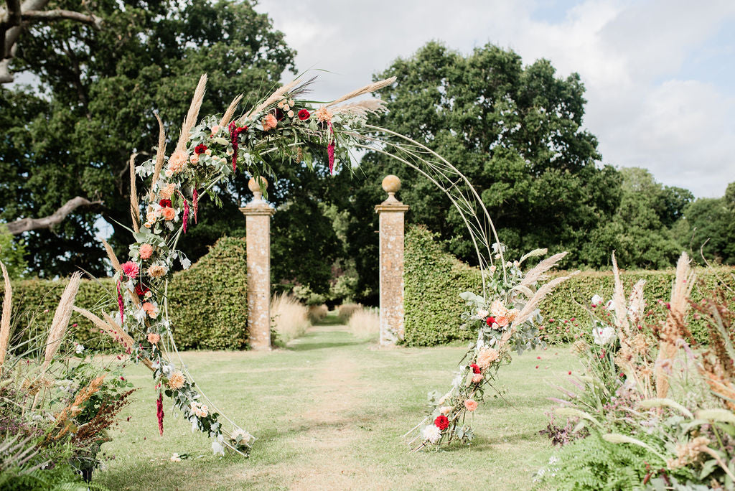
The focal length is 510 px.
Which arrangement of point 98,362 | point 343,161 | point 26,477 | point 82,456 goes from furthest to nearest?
point 98,362 → point 343,161 → point 82,456 → point 26,477

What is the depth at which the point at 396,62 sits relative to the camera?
20953 mm

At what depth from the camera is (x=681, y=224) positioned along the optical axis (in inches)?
1350

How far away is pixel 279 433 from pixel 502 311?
2539mm

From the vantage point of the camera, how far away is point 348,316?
21359mm

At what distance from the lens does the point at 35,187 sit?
16.8 meters

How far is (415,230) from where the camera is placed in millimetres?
11859

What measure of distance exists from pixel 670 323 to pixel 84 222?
19.7 meters

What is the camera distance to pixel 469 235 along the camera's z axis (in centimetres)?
1942

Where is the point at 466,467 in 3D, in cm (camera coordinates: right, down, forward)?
(78, 174, 402)

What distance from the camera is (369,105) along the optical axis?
4.59 metres

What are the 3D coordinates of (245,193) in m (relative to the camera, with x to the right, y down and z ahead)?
(-4.92, -2.09, 20.61)

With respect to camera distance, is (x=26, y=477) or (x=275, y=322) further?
(x=275, y=322)

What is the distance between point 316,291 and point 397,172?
5634mm

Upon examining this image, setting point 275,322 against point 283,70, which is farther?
point 283,70

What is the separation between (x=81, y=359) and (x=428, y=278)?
8.83 m

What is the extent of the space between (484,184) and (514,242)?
104 inches

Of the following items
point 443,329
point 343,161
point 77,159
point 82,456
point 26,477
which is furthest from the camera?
point 77,159

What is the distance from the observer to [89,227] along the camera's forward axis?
18.6 m

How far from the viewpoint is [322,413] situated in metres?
5.88

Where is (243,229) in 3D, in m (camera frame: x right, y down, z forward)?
(-4.36, -0.57, 18.05)

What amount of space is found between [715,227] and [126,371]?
30666 mm

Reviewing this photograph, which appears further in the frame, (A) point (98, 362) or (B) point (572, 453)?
(A) point (98, 362)
